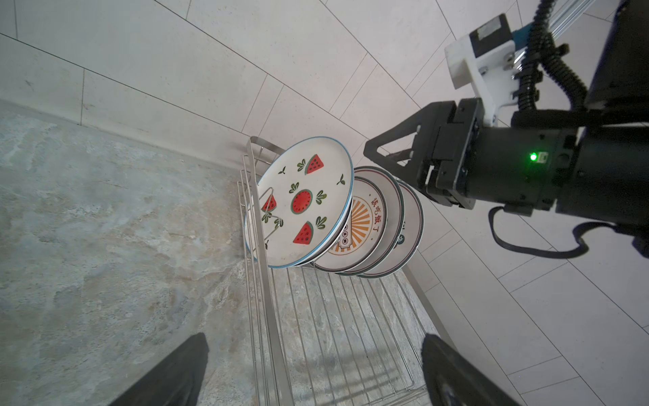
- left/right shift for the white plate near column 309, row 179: Left by 0.2 centimetres.
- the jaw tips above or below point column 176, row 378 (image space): Above.
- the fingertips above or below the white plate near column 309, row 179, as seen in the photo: Below.
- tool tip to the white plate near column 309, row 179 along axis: 28.0 centimetres.
